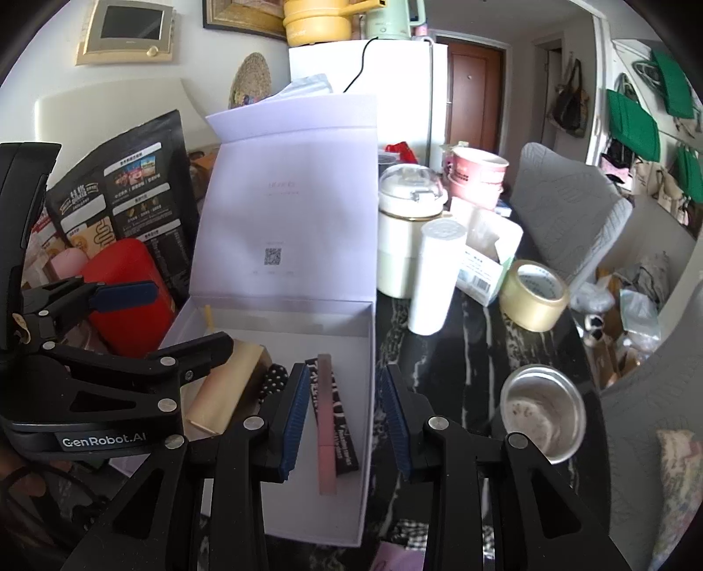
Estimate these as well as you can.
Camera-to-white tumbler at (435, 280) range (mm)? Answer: 261
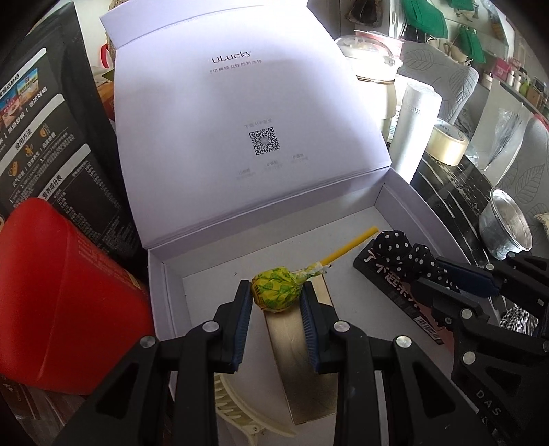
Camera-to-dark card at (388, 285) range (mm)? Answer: 148
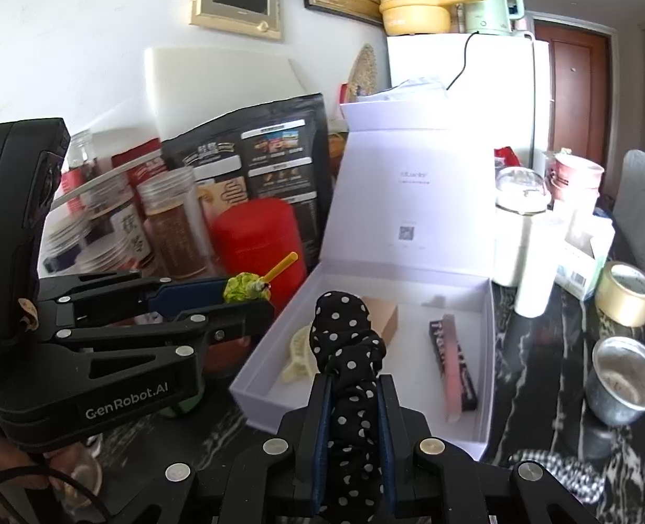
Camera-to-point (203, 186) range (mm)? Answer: 426
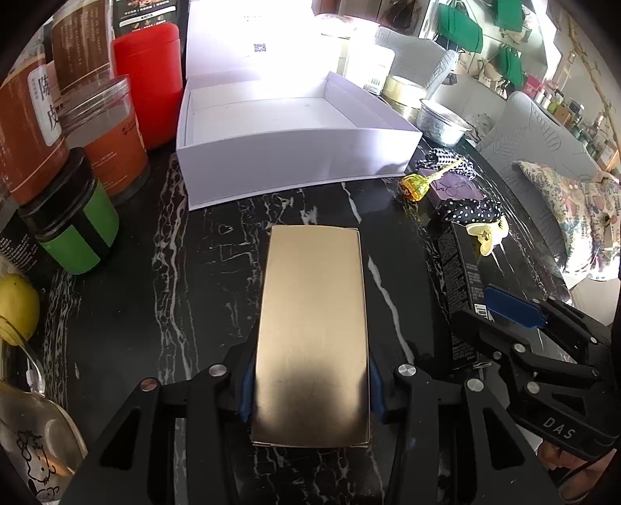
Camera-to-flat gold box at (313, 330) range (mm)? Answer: 92
